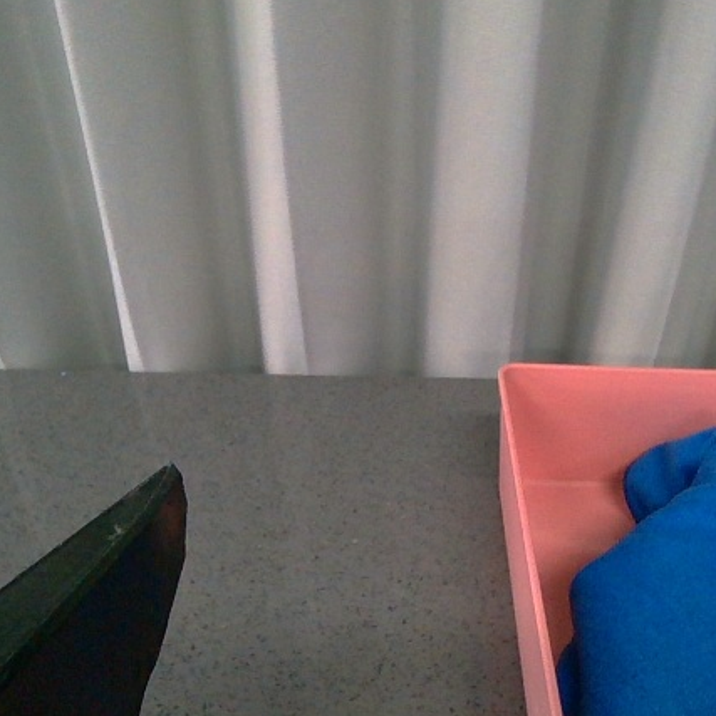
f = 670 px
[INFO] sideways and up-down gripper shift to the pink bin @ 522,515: Right: 5.9 cm / down: 19.4 cm.
